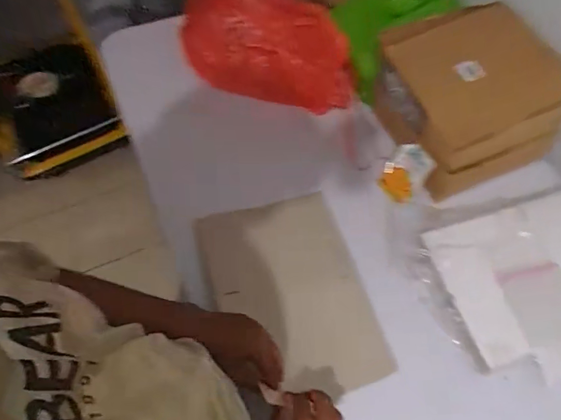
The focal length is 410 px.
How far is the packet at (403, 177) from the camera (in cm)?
80.2
